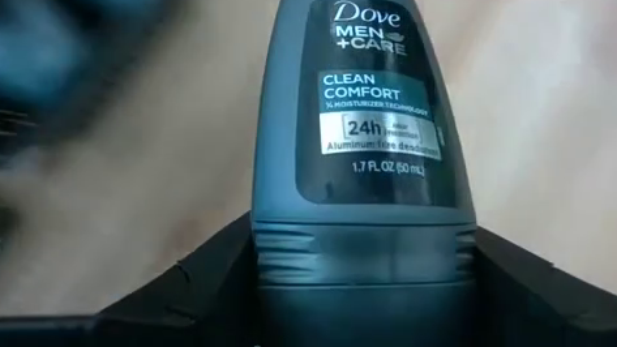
whether point (153, 245) is farther from the viewer than the teal-and-white label @ (364, 153) -> yes
Find the depth of point (329, 60). -> Roughly 8.3 centimeters from the viewpoint.
What's the distance from my viewpoint to point (330, 47)? -> That's 8.4 centimeters.
At what distance from the camera does point (522, 68) appear? -> Roughly 19.7 centimeters from the viewpoint.
